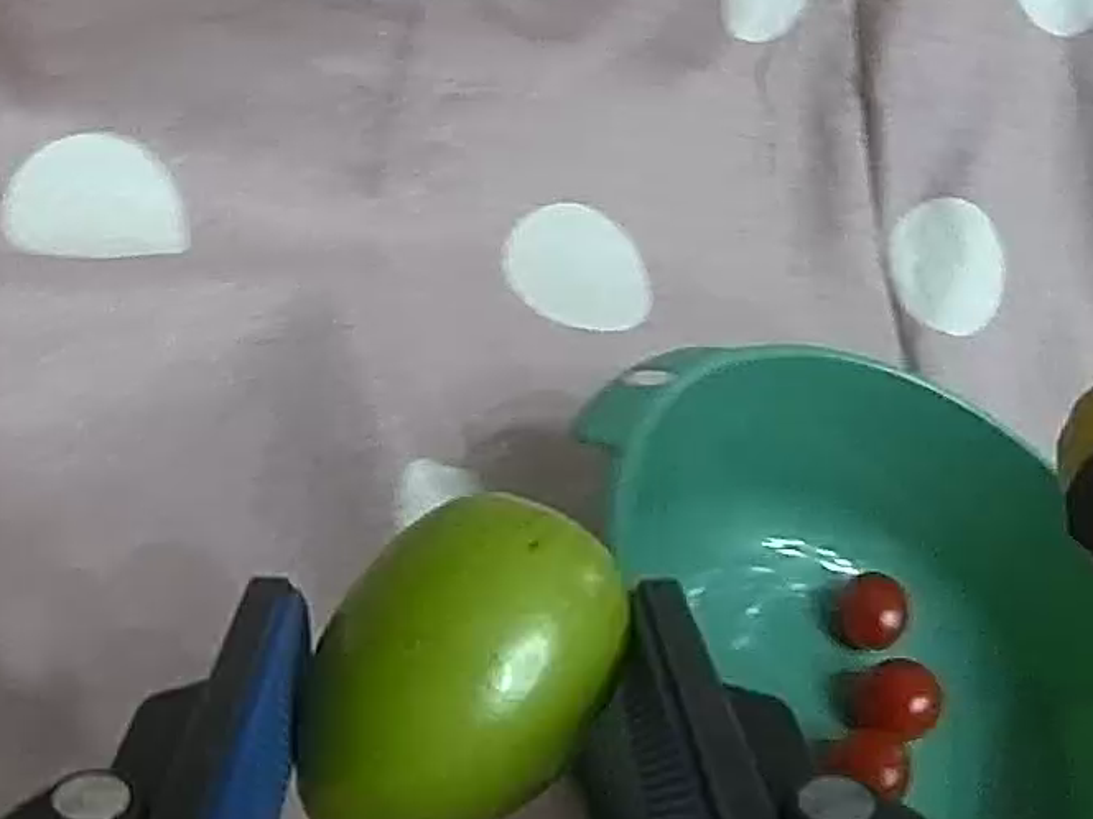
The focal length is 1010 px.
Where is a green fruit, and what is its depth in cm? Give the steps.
Position in the image: (468, 658)
Edges: (336, 615), (574, 747)
Size in pixels = sqrt((574 - 336)^2 + (747 - 615)^2) = 272 px
Actual size: about 2.9 cm
Depth = focal length * actual size / size in pixels = 1010 * 2.9 / 272 = 10.8 cm
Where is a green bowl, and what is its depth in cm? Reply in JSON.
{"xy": [769, 472], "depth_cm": 32.3}
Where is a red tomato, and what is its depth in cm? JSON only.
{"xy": [869, 606], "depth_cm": 31.3}
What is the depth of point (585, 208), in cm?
45.1
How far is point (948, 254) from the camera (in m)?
0.465
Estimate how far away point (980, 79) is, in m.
0.469
